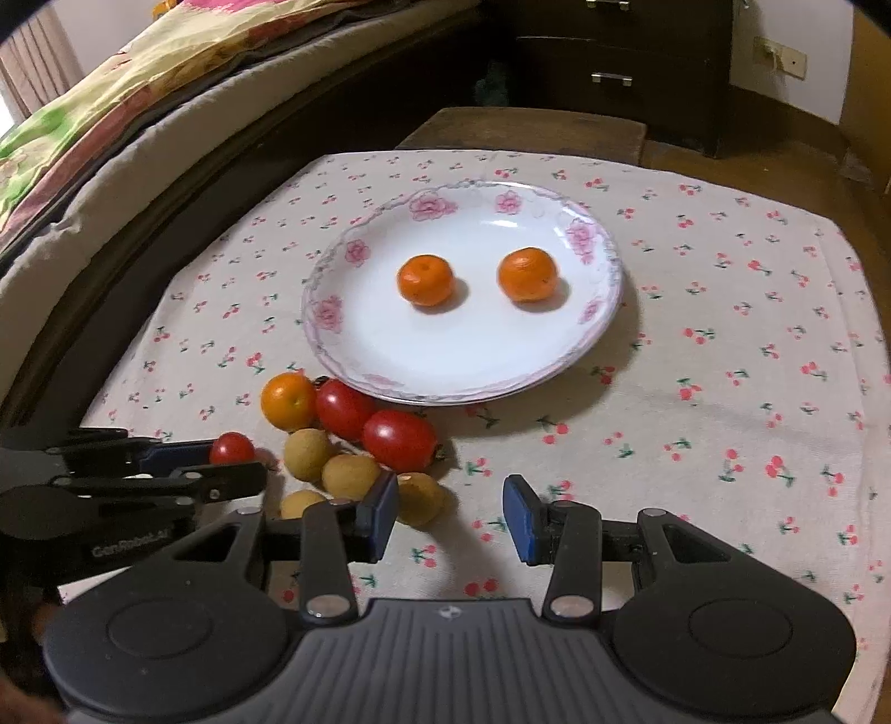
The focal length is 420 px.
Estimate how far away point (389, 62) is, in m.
0.511
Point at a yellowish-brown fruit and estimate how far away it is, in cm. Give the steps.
Position in the image: (422, 496)
Opposite edges: (421, 472), (422, 526)
Size in the image = sqrt((422 - 421)**2 + (526 - 472)**2) = 54 px
Actual size ~ 2.4 cm
Depth = focal length * actual size / size in the image = 420 * 2.4 / 54 = 18.7 cm
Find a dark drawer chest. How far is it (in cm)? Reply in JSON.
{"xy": [651, 61], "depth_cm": 62.4}
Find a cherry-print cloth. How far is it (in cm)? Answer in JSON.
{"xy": [731, 400], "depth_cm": 18.4}
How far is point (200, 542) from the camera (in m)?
0.070
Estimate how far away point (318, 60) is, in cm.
39.1
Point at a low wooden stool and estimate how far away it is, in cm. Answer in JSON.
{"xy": [493, 129], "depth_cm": 41.7}
